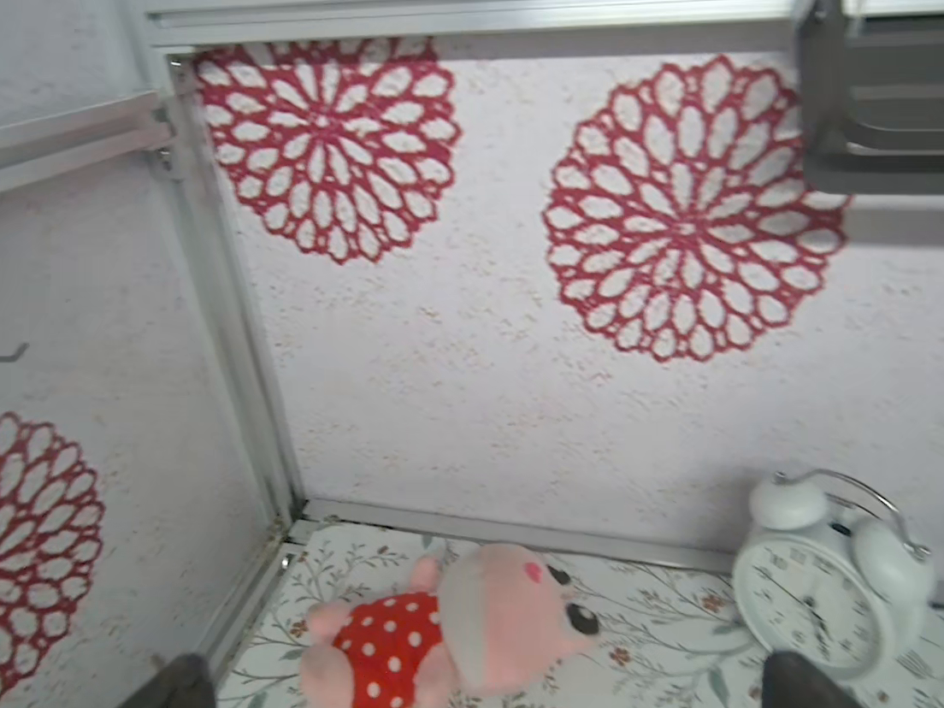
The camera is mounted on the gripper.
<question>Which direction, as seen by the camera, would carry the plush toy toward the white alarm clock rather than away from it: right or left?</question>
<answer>Right.</answer>
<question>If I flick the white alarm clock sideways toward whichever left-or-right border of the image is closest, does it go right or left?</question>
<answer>Right.</answer>
